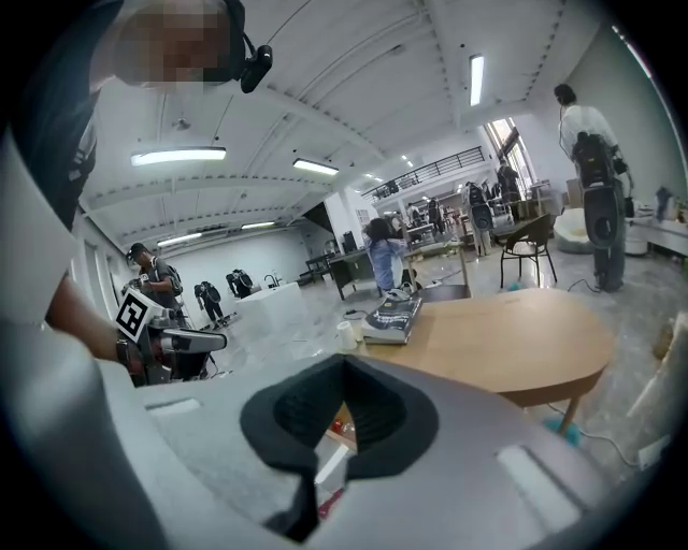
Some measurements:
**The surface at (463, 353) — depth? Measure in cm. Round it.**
38 cm.

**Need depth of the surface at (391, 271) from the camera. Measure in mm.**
1787 mm.

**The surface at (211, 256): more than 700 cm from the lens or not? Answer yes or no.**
No.

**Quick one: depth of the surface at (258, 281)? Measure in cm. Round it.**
447 cm.

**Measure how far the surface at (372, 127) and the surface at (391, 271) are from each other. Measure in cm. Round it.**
286 cm.

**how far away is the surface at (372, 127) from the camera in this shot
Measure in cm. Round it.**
245 cm.

